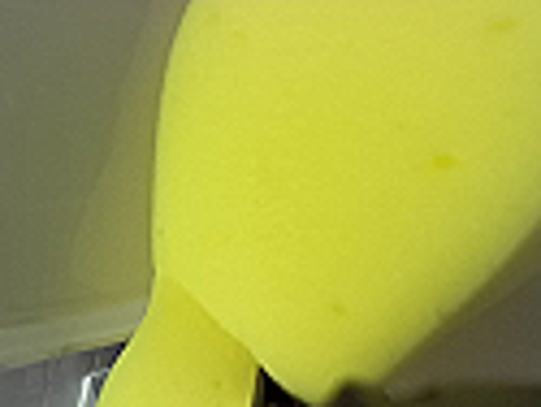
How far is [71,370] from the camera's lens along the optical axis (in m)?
0.634

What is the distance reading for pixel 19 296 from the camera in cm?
15.9

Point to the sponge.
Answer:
[365,197]

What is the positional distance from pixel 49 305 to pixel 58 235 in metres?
0.034

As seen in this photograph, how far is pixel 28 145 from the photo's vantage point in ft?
0.463

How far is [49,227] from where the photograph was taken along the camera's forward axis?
0.521ft

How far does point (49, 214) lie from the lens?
0.516 ft

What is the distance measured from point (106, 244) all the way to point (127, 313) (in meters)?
0.039

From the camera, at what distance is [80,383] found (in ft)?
2.169

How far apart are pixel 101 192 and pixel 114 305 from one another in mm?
59

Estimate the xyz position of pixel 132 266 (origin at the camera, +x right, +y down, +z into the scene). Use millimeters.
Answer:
(-70, 32, 184)

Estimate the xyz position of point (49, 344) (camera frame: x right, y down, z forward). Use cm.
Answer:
(-10.2, 6.6, 16.5)

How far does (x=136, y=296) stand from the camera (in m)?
0.189

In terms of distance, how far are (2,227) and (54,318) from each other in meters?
0.049

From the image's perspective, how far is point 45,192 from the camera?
15.6cm
